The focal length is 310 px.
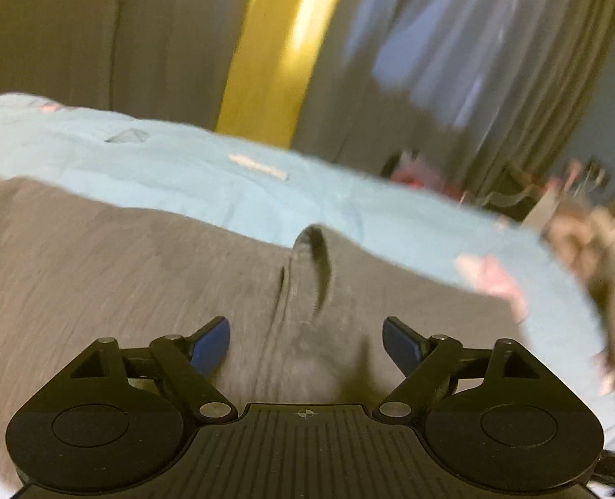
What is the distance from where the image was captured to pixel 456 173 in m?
1.23

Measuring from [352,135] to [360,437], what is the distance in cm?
113.2

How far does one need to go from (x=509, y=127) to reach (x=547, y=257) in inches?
33.93

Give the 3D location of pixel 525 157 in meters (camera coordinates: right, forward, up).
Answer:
(1.053, 1.140, 0.444)

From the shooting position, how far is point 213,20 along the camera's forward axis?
0.71m

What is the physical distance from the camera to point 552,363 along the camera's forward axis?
0.29 m

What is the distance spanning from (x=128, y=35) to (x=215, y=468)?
1.12 meters

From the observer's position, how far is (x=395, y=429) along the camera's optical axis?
5.4 cm

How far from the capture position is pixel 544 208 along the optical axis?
35.83 inches

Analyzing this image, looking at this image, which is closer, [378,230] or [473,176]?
[378,230]

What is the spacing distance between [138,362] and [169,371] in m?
0.02

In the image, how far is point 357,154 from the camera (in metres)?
1.14

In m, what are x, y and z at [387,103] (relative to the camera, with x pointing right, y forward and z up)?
(0.294, 1.002, 0.539)

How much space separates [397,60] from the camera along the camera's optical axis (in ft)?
2.90

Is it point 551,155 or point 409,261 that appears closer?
point 409,261

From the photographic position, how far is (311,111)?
961 millimetres

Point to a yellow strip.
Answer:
[271,60]

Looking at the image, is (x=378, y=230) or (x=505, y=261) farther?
(x=505, y=261)
